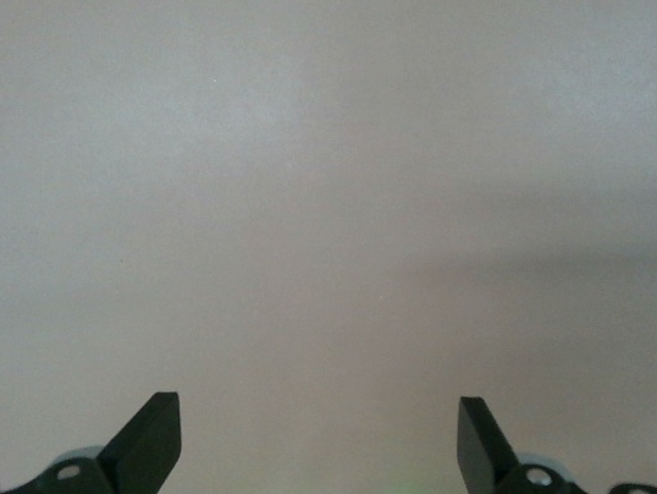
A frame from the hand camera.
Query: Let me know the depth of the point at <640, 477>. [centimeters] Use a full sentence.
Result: The point at <640, 477> sits 64.1 centimeters from the camera.
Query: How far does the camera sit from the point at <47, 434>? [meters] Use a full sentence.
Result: The camera sees the point at <47, 434> at a depth of 0.706 meters.
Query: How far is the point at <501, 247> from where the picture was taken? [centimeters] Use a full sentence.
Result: From the lens, the point at <501, 247> is about 59.9 centimeters away.
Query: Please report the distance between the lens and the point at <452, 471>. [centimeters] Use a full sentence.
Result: The camera is separated from the point at <452, 471> by 66.4 centimeters.
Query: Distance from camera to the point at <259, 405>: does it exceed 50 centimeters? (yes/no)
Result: Yes
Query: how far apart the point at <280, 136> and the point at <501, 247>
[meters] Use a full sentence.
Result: The real-world distance between the point at <280, 136> and the point at <501, 247> is approximately 0.315 meters.
